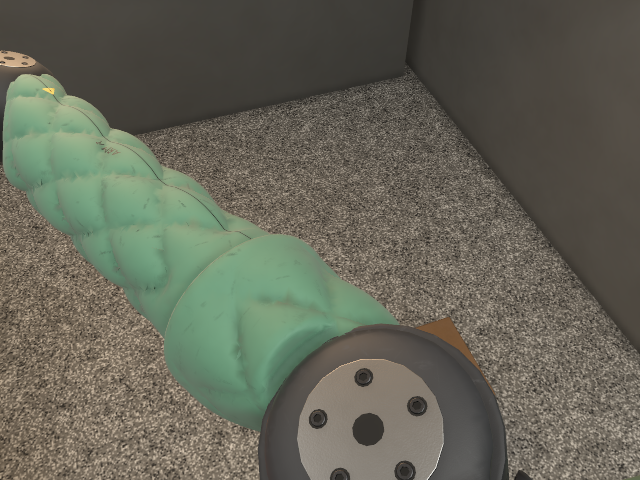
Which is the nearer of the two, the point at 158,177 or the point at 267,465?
the point at 267,465

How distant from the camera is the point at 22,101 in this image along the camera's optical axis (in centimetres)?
54.0

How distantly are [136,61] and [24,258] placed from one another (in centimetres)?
70.9

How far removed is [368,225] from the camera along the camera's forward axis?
1.833 metres

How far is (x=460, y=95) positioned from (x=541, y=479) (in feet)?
4.193

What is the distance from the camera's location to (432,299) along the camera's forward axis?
1658 mm

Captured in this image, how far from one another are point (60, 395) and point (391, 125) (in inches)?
54.88

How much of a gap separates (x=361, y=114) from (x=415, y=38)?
38.6 cm

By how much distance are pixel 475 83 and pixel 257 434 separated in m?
1.310

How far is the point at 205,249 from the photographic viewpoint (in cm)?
40.3

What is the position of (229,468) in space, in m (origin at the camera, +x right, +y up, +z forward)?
(-0.209, -0.528, 1.354)

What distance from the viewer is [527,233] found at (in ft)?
5.962

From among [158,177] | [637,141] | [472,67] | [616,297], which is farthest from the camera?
[472,67]

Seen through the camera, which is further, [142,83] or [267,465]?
[142,83]

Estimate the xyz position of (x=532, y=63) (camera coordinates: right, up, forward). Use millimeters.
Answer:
(598, 496, 1648)

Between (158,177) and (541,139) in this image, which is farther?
(541,139)

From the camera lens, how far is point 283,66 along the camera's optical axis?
2.105m

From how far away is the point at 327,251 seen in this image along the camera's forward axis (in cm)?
176.6

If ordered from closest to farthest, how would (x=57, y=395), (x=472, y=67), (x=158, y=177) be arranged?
(x=158, y=177)
(x=57, y=395)
(x=472, y=67)

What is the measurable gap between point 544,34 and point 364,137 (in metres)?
0.715

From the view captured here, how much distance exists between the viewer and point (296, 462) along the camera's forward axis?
0.300 meters

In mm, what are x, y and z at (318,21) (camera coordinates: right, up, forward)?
(-5, 753, 2020)

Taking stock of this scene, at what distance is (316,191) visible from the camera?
192.6 cm
